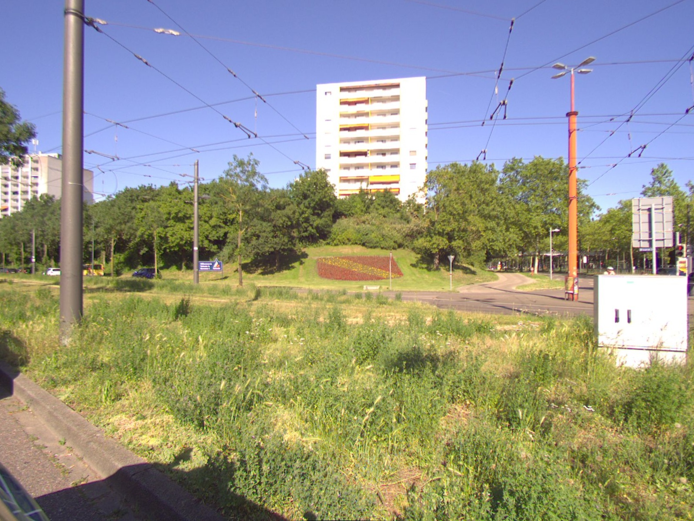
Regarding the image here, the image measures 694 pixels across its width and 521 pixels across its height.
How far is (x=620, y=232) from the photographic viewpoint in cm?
6519

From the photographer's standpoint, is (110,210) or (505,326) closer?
(505,326)

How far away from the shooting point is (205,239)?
5646 centimetres

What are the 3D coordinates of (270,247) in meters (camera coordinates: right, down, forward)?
(-7.60, -1.25, 43.07)

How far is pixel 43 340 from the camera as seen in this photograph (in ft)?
22.8

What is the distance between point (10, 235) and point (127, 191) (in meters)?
15.4

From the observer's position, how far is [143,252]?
2340 inches

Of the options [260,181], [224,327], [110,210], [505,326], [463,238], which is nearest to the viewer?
[224,327]

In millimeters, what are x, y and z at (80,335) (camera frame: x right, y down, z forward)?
(-4119, 1127, 6632)

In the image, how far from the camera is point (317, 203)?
2146 inches

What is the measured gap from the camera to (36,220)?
49790mm

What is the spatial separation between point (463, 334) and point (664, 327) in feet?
10.9

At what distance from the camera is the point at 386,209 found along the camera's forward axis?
5995cm

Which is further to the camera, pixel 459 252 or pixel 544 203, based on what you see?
pixel 544 203

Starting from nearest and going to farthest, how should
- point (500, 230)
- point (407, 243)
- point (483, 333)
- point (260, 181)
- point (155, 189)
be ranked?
point (483, 333) < point (260, 181) < point (407, 243) < point (155, 189) < point (500, 230)

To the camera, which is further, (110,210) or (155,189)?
(155,189)

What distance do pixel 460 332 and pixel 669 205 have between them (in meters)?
28.4

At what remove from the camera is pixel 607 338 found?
664 cm

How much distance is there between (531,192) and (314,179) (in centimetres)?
4062

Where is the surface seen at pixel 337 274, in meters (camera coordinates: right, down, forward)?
(-0.99, 1.42, 44.85)

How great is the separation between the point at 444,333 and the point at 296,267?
4061cm

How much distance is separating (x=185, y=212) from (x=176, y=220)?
11.7 ft

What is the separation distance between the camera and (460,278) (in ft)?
157
